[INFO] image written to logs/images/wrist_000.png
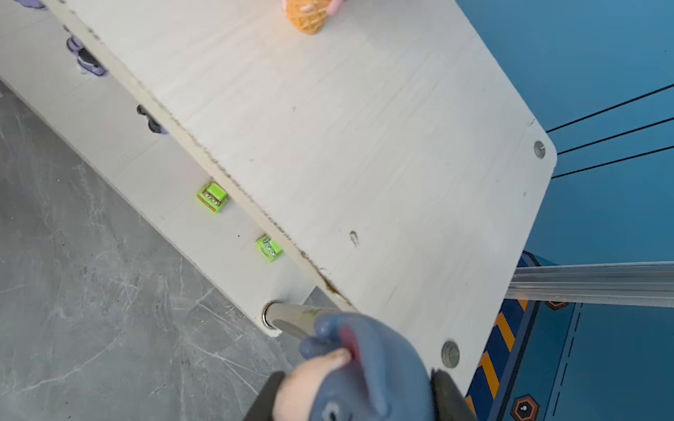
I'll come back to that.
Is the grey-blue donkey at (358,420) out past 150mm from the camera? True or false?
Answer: False
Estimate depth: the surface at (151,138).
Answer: 401mm
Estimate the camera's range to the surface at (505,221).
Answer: 221mm
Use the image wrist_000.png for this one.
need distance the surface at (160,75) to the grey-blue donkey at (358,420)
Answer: 133mm
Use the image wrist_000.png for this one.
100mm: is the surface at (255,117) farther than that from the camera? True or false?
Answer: True
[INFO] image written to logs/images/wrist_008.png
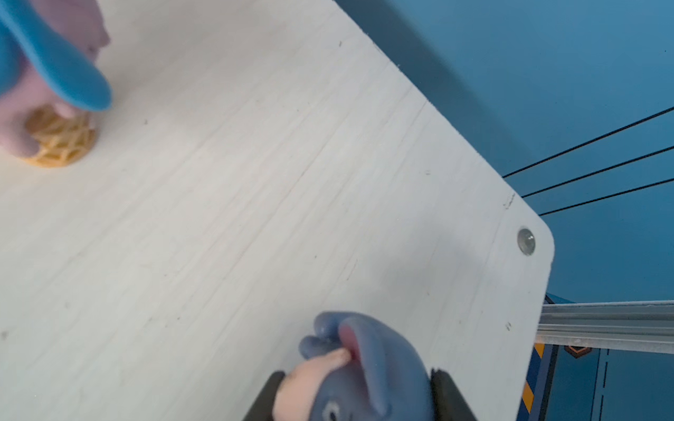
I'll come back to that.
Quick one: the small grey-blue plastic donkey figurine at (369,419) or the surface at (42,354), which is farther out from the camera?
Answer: The surface at (42,354)
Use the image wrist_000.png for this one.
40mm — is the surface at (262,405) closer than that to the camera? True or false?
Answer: False
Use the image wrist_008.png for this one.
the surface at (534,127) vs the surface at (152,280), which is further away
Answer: The surface at (534,127)
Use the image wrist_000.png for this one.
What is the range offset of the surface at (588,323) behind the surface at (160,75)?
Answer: 420mm
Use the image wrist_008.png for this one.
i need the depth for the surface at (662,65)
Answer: 260mm
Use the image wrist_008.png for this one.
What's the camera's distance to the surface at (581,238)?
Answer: 438mm
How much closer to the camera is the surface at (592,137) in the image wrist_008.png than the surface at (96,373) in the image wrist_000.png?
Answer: 73mm
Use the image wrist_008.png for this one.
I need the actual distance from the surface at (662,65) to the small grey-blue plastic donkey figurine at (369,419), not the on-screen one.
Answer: 348mm
